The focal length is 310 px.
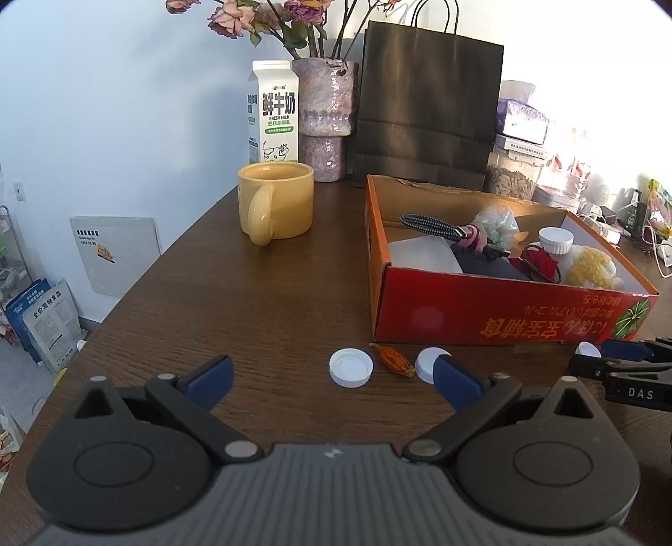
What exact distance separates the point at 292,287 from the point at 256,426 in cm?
14.9

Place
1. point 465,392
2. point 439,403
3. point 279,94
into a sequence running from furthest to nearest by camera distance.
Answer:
point 279,94 → point 439,403 → point 465,392

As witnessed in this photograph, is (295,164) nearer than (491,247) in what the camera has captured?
No

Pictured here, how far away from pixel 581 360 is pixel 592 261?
0.110 m

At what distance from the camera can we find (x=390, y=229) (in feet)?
1.357

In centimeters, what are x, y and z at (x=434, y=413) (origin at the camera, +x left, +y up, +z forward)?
(-6.7, -8.9, 19.0)

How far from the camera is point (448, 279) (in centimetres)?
20.1

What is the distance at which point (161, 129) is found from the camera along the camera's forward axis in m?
0.648

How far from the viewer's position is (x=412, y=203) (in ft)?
1.323

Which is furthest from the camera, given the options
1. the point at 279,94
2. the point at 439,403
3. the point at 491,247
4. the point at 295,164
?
the point at 279,94

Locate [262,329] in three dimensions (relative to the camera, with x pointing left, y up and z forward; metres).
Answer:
(0.058, -0.040, 0.250)

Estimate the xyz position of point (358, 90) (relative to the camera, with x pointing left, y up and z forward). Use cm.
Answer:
(-4.6, 35.0, 49.9)

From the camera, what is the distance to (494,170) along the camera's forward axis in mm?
527

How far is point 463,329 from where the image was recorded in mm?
229

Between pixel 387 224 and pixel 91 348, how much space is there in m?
0.380

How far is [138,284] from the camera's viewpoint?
0.948 ft

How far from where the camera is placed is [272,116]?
0.464 meters

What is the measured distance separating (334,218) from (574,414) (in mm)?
404

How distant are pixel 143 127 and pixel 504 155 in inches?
33.61

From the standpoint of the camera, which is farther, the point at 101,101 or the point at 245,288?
the point at 101,101

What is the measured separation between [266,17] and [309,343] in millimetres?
555

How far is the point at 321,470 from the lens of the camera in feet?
0.172

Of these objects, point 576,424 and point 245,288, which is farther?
point 245,288
